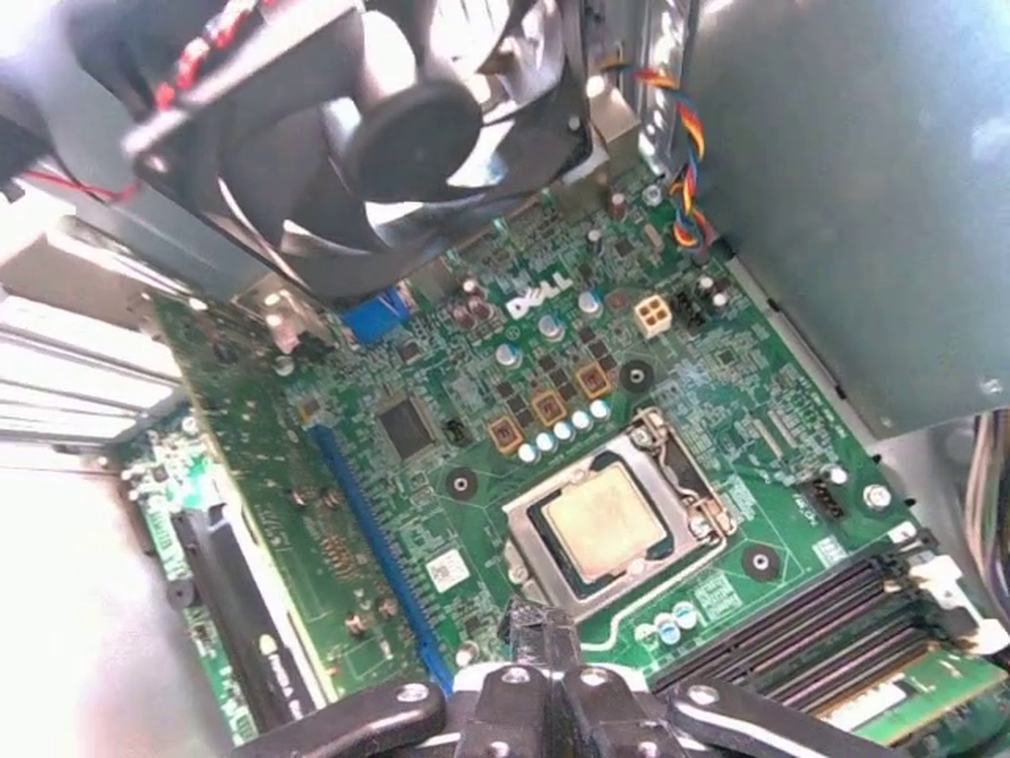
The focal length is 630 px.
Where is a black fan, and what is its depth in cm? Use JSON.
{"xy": [420, 133], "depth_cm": 14.7}
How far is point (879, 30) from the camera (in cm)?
12.0
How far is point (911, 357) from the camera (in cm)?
17.4
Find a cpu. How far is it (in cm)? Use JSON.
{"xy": [609, 521], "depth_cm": 21.8}
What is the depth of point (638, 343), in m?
0.235
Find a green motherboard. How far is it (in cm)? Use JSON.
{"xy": [474, 401], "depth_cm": 24.2}
